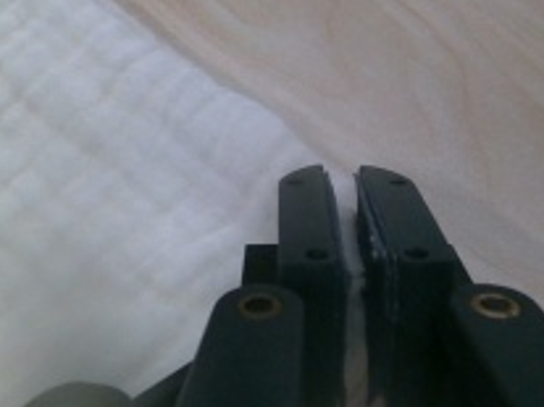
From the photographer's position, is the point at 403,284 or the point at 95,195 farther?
the point at 95,195

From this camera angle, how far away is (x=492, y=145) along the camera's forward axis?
0.117 m

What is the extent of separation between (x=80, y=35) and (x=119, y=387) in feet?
0.241

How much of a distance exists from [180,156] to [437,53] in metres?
0.066

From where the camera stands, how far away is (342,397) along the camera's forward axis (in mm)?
88

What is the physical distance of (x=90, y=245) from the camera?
9.5cm

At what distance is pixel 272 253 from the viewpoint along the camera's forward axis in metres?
0.083

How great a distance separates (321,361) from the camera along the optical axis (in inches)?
2.98

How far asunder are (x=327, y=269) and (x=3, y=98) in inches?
3.00

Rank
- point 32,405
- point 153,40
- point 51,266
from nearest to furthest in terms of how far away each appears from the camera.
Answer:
point 32,405 < point 51,266 < point 153,40

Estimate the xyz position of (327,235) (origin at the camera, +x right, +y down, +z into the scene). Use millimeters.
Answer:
(8, 4, 79)

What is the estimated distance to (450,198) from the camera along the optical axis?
0.373ft

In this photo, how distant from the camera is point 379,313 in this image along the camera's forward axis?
7.9 centimetres

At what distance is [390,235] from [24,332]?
2.32 inches

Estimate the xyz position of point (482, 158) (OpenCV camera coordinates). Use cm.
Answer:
(4.3, -0.9, 11.6)

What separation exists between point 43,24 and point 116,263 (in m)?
0.062

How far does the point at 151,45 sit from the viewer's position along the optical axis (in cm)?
12.1

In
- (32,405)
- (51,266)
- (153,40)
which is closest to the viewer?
(32,405)

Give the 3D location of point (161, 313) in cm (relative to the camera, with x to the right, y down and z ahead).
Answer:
(-1.7, 1.7, 8.9)

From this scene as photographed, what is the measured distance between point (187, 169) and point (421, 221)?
0.134 feet

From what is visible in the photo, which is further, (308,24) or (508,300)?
(308,24)

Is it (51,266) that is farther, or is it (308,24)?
(308,24)

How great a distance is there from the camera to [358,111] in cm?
12.5
